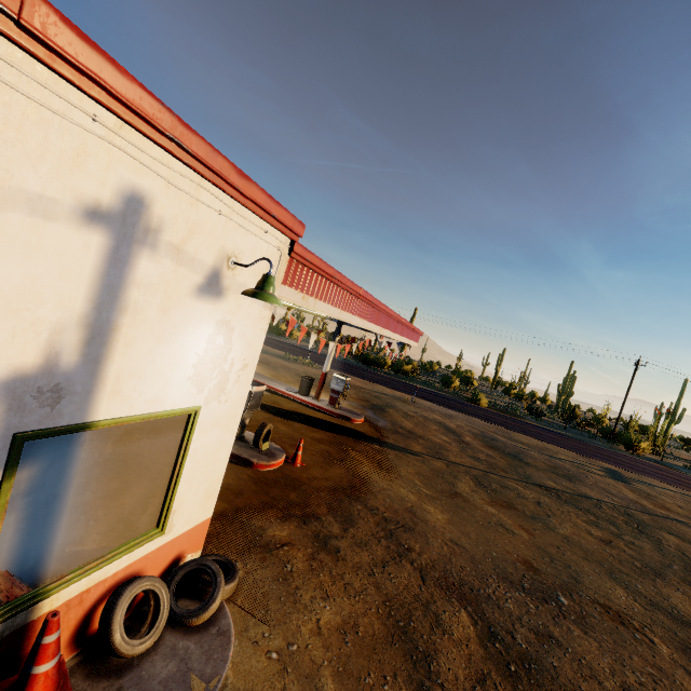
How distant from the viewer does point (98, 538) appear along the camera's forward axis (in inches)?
131

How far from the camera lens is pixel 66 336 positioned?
2.47 metres

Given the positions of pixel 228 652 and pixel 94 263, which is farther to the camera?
pixel 228 652

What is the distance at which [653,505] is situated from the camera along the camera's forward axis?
15.0 meters

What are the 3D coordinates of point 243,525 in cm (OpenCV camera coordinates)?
(-183, 323, 620)

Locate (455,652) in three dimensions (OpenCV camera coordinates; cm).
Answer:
(153, 429, 482)

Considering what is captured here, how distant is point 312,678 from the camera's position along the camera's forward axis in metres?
3.90

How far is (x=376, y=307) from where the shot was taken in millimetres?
8859

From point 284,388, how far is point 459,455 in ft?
27.9

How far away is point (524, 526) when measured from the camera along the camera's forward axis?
9.69 metres

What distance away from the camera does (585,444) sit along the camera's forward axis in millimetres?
26812

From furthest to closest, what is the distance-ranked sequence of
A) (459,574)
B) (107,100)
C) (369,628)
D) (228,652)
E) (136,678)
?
(459,574), (369,628), (228,652), (136,678), (107,100)

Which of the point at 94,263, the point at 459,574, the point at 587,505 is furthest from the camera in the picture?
the point at 587,505

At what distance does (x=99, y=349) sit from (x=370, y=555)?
5.82m

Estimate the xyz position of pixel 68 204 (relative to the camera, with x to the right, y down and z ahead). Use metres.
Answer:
(-1.80, -0.92, 2.25)

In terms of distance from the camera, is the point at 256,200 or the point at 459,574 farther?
the point at 459,574

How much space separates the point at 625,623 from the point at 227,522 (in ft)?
25.5

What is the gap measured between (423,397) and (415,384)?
8311mm

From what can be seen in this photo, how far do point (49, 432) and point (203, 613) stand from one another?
2.94 meters

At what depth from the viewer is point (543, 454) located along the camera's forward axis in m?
19.0

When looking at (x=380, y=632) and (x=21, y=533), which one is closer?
(x=21, y=533)

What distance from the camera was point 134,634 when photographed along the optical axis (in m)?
3.79

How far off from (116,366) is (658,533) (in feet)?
54.2
